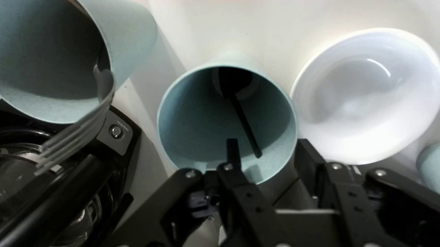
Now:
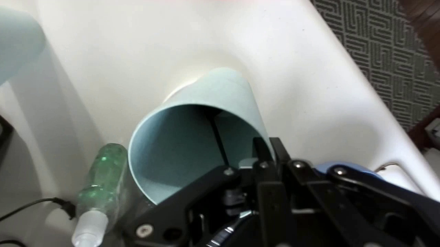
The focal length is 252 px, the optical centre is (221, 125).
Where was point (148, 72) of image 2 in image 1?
[269, 40]
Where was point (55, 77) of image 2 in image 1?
[169, 66]
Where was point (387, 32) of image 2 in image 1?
out of view
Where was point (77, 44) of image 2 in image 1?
[187, 21]
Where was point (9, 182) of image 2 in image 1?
[143, 180]
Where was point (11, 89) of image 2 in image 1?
[132, 86]
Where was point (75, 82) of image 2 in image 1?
[189, 68]
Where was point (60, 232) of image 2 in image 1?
hidden
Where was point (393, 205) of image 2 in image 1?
on the gripper
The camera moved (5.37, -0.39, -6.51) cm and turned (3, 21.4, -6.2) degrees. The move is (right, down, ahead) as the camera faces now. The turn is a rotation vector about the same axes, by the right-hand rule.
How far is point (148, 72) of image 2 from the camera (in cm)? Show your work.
Match in image 1: (269, 40)
Lens distortion: small
With the camera's turn undone = (269, 40) rotated by (-3, -21.4, 6.2) degrees = (182, 56)
Disparity in x = 182 - 148 = 34 px
Pixels from centre = 182 - 221 = -39 px
Depth = (focal length * move right - pixels from centre * move ahead) / disparity = (252 * 5.37 - (-39) * (-6.51)) / 34 = (1353.24 - 253.89) / 34 = 1099.35 / 34 = 32.3 cm
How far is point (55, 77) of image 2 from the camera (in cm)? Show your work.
Match in image 1: (169, 66)
Lens distortion: small
With the camera's turn undone = (169, 66) rotated by (-3, -21.4, 6.2) degrees = (66, 60)
Disparity in y = 60 - 77 = -17 px
Pixels from centre = 60 - 125 = -65 px
Depth = (focal length * move down - pixels from centre * move ahead) / disparity = (252 * (-0.39) - (-65) * (-6.51)) / (-17) = (-98.28 - 423.15) / (-17) = -521.43 / (-17) = 30.7 cm
